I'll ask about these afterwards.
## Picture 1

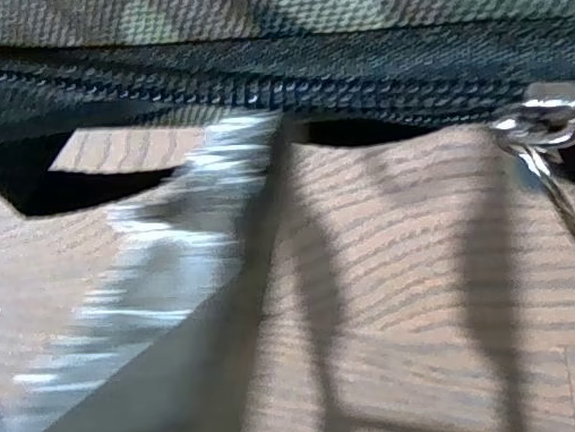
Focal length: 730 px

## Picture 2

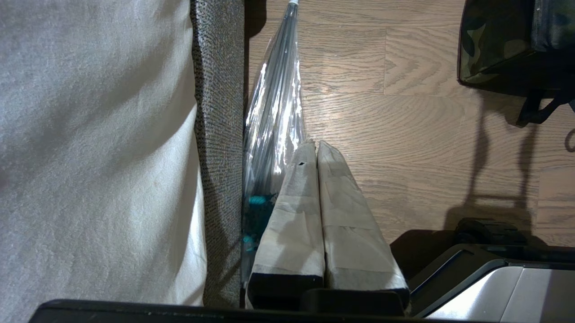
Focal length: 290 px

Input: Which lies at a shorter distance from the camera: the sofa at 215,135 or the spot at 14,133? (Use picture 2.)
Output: That would be the spot at 14,133.
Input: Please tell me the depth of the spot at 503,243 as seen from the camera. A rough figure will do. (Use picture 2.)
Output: Somewhere near 17 in.
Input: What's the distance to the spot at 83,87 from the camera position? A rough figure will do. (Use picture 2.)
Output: Estimated at 4 in.
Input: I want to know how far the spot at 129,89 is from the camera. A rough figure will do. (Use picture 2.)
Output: 6 in.
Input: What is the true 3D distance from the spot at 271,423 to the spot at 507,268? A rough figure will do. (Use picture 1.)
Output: Just about 7 in.
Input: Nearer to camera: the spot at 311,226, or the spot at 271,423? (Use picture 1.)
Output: The spot at 311,226 is nearer the lens.
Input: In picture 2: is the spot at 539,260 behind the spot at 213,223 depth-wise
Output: Yes
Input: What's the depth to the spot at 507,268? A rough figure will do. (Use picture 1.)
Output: About 11 in.
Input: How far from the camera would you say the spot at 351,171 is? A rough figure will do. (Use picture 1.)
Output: Maybe 11 in.
